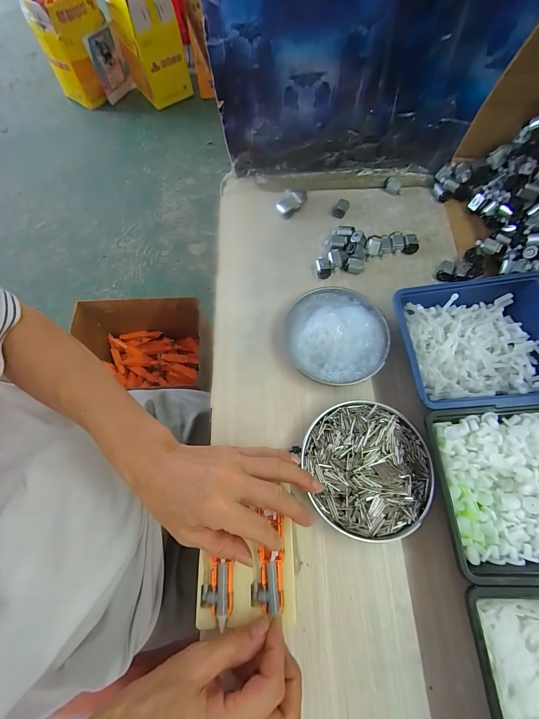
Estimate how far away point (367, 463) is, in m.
0.306
